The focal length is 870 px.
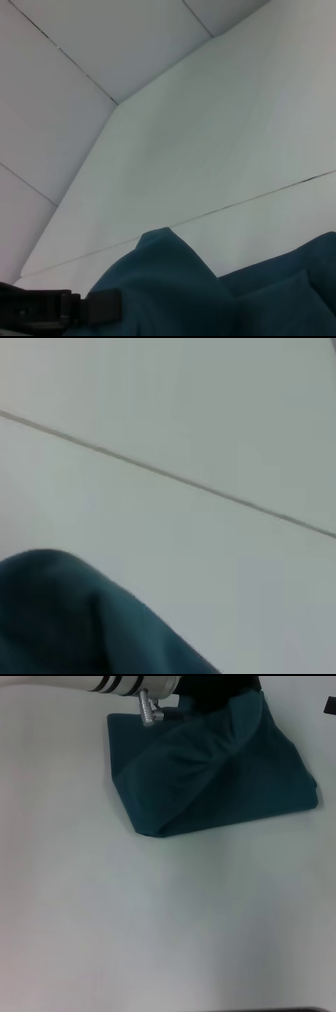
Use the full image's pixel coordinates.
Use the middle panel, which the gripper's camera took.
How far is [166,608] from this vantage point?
425 mm

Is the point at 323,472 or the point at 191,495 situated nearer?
the point at 191,495

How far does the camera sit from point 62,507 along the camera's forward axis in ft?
1.29

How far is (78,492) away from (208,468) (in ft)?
0.43

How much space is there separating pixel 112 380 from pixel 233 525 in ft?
0.37

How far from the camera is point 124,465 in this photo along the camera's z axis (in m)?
0.45

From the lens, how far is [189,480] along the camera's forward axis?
494 millimetres

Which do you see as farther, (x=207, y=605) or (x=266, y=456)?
(x=266, y=456)

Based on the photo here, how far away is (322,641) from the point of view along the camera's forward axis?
54.4cm

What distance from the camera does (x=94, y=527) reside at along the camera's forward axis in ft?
1.33

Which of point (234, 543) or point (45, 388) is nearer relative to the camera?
point (45, 388)

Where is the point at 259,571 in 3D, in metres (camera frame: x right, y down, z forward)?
(0.054, 0.039, 0.516)

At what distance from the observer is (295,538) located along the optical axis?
0.57 m

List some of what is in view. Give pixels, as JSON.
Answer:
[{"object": "blue shirt", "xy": [55, 620]}]

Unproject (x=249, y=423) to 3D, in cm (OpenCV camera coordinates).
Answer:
(5.5, -5.6, 59.0)

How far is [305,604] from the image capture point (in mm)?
546

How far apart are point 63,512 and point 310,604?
0.22 m

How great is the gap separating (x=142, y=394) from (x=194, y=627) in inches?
5.43
